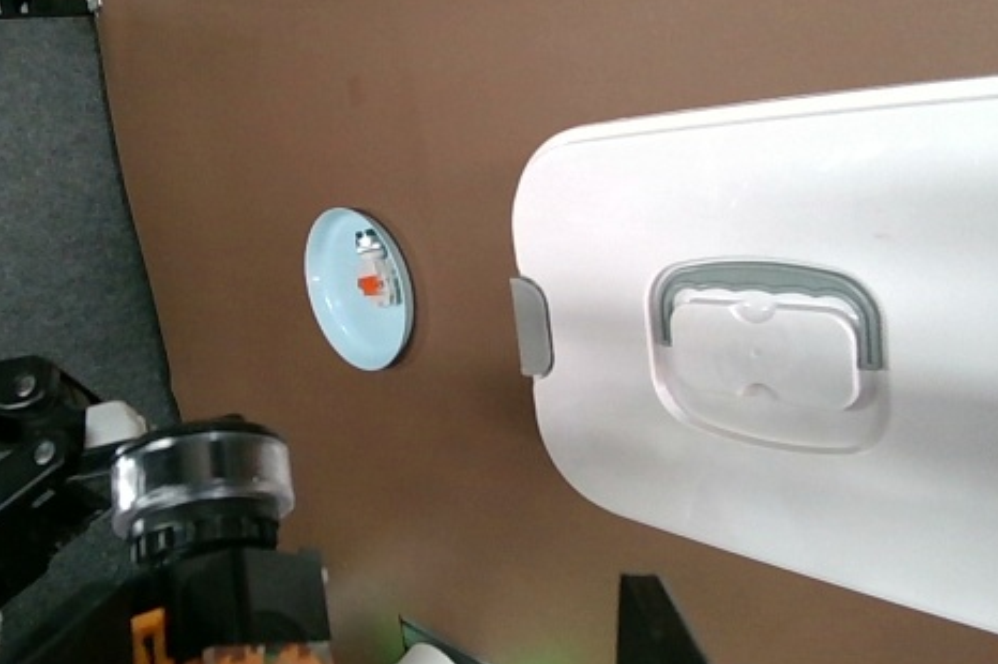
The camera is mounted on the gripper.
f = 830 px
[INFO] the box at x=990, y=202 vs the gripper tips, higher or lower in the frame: higher
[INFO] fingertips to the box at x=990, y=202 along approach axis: 16.7 centimetres
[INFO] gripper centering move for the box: right: 23.0 centimetres / up: 7.6 centimetres
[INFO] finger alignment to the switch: left: 3.1 centimetres / down: 0.7 centimetres
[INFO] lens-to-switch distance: 16.7 centimetres
